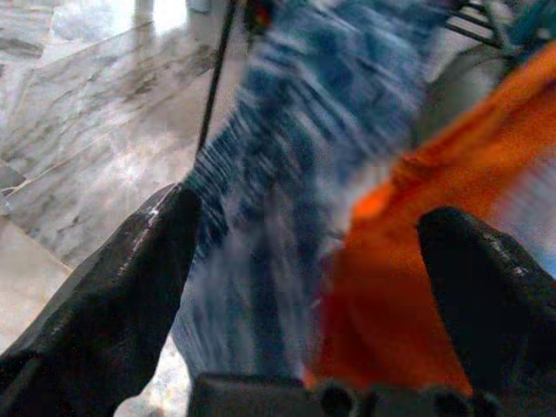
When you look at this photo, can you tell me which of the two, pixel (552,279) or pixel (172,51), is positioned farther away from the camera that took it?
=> Pixel (172,51)
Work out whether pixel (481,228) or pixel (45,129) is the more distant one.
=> Pixel (45,129)
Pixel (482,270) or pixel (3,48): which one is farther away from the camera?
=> Pixel (3,48)
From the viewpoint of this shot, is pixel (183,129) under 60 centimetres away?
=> No
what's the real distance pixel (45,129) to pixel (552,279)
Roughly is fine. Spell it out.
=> One hundred three centimetres
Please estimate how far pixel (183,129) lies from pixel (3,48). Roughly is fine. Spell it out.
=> Fifty-four centimetres
